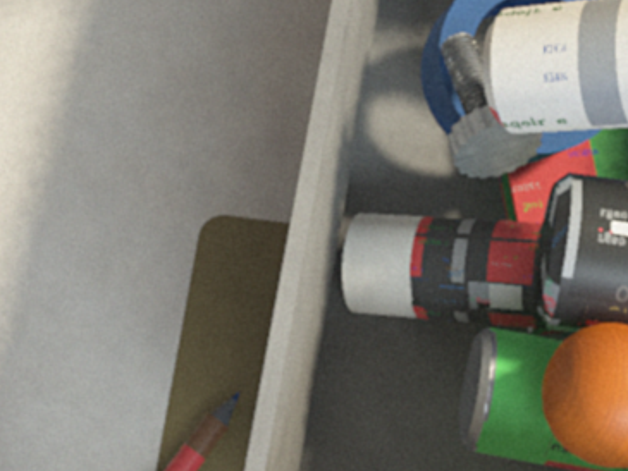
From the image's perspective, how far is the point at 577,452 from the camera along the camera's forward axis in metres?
0.561

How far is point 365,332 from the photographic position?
0.745m

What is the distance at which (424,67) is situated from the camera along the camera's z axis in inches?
28.40

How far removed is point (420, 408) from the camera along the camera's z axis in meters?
0.731

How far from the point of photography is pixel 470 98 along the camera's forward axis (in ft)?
2.118

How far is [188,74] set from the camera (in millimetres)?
808

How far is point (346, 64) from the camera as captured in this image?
2.018ft

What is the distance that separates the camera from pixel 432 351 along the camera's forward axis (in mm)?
741

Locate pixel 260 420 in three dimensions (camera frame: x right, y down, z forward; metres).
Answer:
(-0.023, 0.080, 0.514)

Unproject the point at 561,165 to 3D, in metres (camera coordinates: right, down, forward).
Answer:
(0.151, -0.043, 0.735)

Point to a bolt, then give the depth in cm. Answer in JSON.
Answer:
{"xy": [479, 126], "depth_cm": 61.8}
